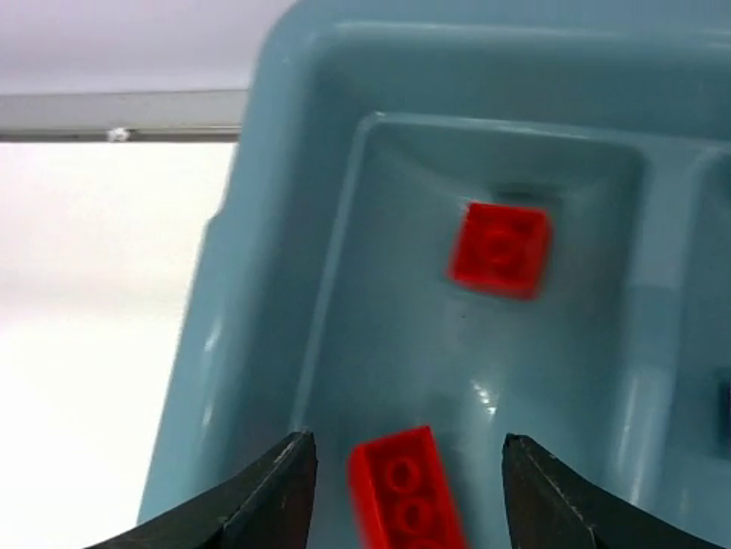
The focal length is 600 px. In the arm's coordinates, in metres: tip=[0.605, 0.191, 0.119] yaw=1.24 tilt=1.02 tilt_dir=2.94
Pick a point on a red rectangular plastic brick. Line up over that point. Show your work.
Red rectangular plastic brick: at (400, 490)
Going straight down, the gripper lands at: (459, 449)
Offset right in the picture ≈ -0.019 m
Offset up in the picture ≈ -0.015 m
Picture right, in the arm's axes = (cos(yaw), sin(yaw)) = (cos(1.24), sin(1.24)) = (0.325, 0.946)
Picture up, in the arm's axes = (-sin(yaw), cos(yaw)) = (-0.946, 0.325)
Move = offset right × picture right + offset up × picture up = -0.019 × (0.325, 0.946) + (-0.015) × (-0.946, 0.325) = (0.008, -0.023) m
New position = tip + move = (0.605, 0.191) + (0.008, -0.023) = (0.613, 0.168) m
Distance to move = √(0.008² + (-0.023)²) = 0.024 m
Lined up to begin with (within 0.02 m)? 0.024 ≥ 0.02, so no
